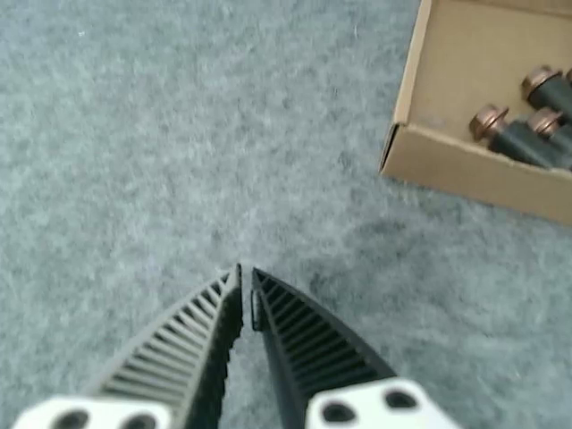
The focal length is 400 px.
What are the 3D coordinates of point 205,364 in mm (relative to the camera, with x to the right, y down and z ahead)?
(-18, 33, 91)

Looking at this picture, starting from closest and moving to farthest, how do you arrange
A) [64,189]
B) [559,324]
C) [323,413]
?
[323,413], [559,324], [64,189]

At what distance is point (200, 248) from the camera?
0.182 meters

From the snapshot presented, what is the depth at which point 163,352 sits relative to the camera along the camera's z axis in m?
0.095

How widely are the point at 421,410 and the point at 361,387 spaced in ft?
0.038

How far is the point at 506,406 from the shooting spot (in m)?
0.150

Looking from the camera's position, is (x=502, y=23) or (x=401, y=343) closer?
(x=401, y=343)

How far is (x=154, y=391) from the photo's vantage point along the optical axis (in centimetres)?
8.4

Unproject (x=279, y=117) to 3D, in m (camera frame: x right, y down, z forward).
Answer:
(-0.004, -0.051, 0.206)

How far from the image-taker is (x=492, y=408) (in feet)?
0.491

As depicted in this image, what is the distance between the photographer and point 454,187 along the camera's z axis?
7.05 inches

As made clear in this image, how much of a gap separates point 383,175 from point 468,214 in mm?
41

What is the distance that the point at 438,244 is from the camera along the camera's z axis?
6.90 inches

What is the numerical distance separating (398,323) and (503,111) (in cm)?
11.0

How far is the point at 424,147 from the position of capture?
0.553 ft

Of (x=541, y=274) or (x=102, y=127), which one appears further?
(x=102, y=127)

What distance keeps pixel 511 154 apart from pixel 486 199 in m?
0.024

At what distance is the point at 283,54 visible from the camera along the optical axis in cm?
22.3

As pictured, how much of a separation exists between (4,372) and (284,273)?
0.124 meters

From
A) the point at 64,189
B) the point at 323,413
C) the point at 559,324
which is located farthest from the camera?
the point at 64,189

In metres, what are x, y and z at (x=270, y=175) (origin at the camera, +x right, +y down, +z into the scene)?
(-0.008, -0.020, 0.194)

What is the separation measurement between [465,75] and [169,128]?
0.158 metres
